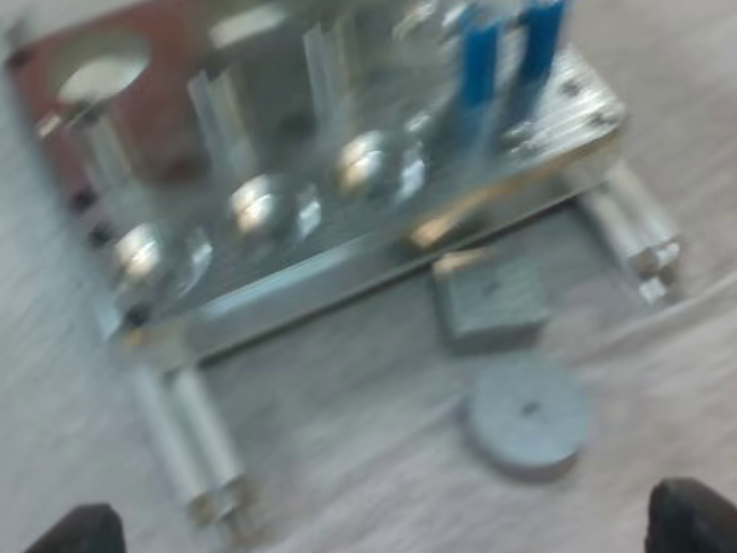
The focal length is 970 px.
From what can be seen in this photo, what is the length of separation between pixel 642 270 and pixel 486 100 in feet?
0.344

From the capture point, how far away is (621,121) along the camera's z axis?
1.426 ft

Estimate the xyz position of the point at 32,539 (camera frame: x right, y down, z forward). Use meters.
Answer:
(-0.141, 0.111, 0.410)

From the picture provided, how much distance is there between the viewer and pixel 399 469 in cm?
41.7

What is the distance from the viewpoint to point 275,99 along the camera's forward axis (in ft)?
1.476

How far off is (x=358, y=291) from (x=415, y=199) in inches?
2.52

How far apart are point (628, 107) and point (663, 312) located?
122 mm

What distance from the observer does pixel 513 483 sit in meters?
0.411

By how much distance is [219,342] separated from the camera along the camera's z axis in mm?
418

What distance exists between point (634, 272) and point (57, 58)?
296 millimetres

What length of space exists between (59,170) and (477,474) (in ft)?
0.750

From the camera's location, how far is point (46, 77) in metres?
0.466

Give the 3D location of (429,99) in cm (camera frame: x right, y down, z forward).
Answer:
(2.8, -8.2, 44.6)

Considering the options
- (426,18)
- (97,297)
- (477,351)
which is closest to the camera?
(97,297)

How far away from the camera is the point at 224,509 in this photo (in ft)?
1.295

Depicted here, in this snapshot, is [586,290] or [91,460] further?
[586,290]

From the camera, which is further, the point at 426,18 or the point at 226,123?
the point at 426,18

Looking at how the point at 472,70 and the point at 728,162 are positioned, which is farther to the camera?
the point at 728,162

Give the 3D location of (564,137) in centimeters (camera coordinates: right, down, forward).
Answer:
(8.7, -6.2, 43.1)

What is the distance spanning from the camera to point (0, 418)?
0.438 meters

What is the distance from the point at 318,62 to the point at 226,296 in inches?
4.54

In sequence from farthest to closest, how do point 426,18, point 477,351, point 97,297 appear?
point 426,18, point 477,351, point 97,297

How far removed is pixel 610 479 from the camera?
0.411 m
